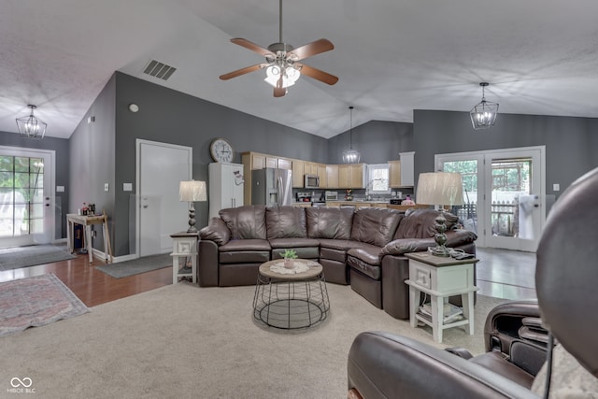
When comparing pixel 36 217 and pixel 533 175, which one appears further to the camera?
pixel 36 217

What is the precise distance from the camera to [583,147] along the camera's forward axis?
479 centimetres

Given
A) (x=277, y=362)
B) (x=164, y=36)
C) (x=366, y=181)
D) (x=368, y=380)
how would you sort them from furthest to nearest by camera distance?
(x=366, y=181) > (x=164, y=36) > (x=277, y=362) > (x=368, y=380)

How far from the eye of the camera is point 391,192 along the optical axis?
7930 millimetres

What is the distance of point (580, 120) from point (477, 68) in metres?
2.87

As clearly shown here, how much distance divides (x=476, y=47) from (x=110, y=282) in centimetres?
505

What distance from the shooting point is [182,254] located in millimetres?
3479

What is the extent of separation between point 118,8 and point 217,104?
8.77ft

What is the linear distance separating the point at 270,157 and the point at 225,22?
10.6 feet

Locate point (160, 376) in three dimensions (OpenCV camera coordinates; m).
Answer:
(-0.86, 1.09, 1.73)

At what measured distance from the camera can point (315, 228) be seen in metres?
4.02

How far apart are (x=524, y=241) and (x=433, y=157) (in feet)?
7.53

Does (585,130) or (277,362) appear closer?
(277,362)

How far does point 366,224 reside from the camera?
372 cm

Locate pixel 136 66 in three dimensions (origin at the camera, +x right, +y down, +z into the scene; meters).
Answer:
(-2.51, -2.06, 4.34)

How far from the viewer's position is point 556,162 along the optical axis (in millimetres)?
4957

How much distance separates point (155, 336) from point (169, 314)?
16.1 inches

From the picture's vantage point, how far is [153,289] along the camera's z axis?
10.8 ft

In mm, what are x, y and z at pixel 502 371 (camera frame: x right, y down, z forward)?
(734, 621, 1012)

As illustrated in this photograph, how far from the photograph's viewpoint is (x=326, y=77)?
2.88 m

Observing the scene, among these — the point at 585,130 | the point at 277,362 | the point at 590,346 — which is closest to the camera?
the point at 590,346

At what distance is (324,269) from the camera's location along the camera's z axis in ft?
11.4

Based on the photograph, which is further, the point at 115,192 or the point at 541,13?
the point at 115,192
